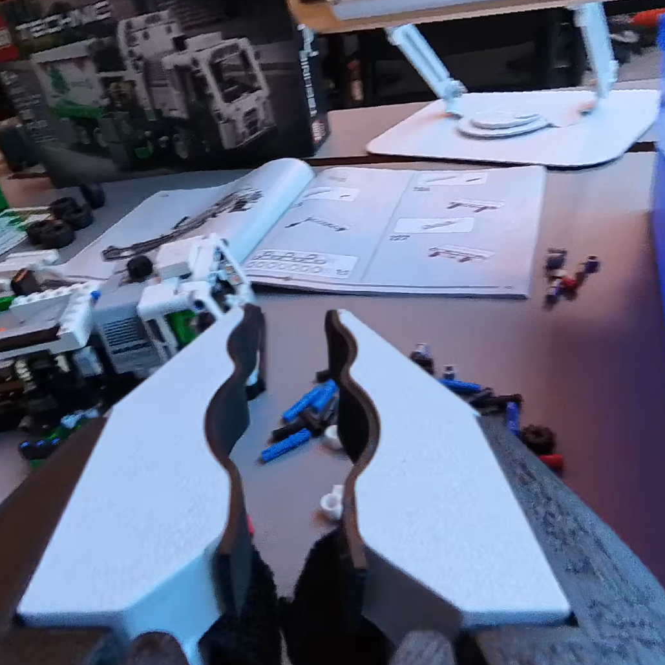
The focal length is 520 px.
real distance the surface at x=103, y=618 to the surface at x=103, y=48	0.610 metres.
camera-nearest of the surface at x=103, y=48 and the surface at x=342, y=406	The surface at x=342, y=406.
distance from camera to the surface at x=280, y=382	0.273 metres.
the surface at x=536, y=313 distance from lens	0.281 metres.
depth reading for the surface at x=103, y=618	0.059 metres.
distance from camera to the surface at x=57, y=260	0.467 metres.
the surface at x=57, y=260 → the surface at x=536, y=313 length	0.409 metres.
